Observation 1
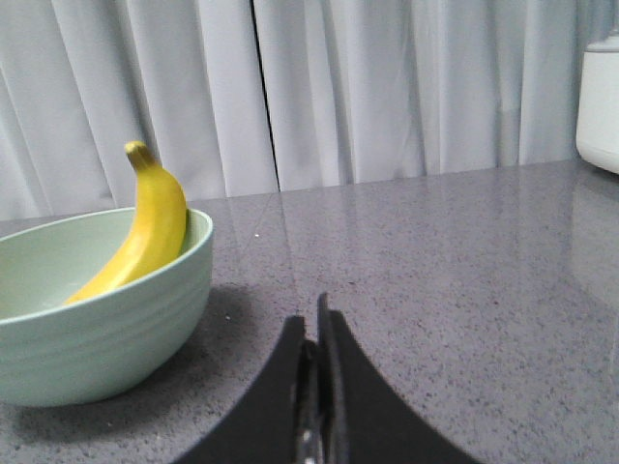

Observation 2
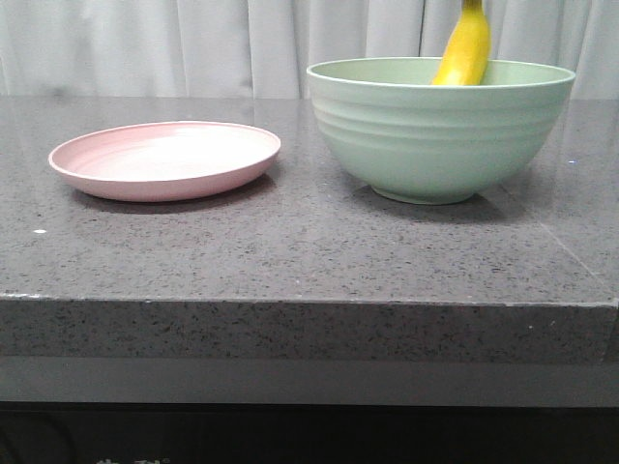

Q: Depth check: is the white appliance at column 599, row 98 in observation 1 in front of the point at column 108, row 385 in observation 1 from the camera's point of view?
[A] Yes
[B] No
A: B
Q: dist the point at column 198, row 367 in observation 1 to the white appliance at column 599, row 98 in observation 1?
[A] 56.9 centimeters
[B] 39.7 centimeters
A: A
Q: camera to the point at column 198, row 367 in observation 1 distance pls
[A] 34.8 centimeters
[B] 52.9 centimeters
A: A
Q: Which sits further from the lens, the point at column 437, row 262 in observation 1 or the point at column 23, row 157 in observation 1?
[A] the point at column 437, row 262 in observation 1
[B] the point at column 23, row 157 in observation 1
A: B
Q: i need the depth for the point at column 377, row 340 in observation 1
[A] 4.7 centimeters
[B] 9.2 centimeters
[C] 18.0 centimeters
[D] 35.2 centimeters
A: D
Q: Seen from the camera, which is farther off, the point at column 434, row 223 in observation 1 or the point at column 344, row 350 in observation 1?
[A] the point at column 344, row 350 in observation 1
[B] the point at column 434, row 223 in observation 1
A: B
